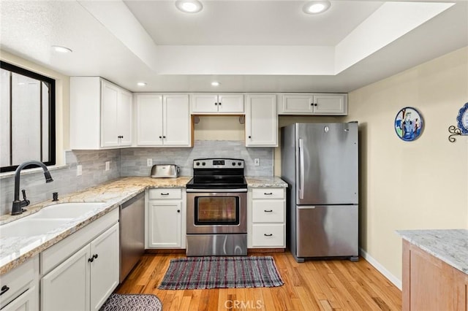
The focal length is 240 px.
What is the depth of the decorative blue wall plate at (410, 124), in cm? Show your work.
Edges: (408, 106), (408, 141)
Physical size: about 32.4 cm
Size in the image = 141 - 106 = 35 px
Depth = focal length * physical size / size in the image = 240 * 32.4 / 35 = 222.2 cm
